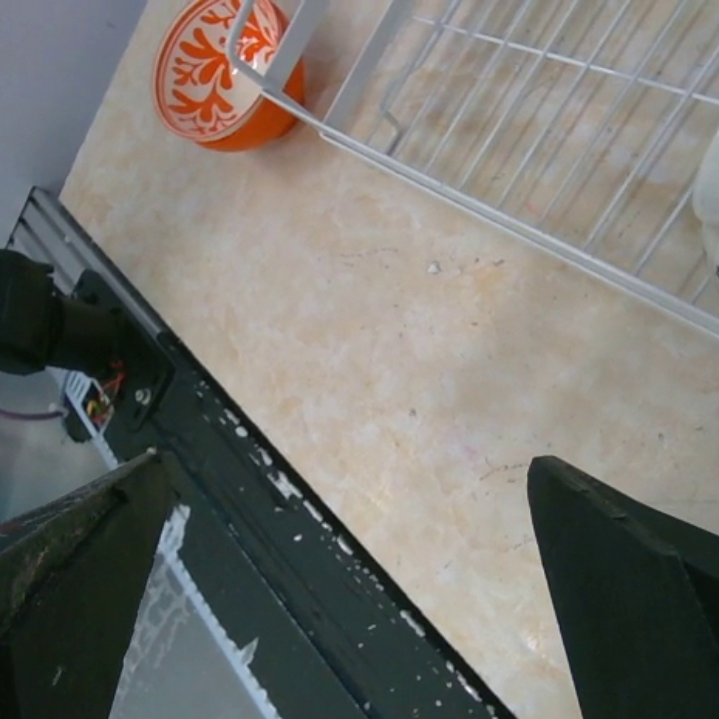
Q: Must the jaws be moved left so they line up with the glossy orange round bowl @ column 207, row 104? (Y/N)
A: Y
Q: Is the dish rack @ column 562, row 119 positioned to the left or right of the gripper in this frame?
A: right
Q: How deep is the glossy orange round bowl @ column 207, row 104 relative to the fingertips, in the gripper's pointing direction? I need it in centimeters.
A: approximately 39.2cm
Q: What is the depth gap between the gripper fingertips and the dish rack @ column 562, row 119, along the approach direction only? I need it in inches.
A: approximately 9.8in
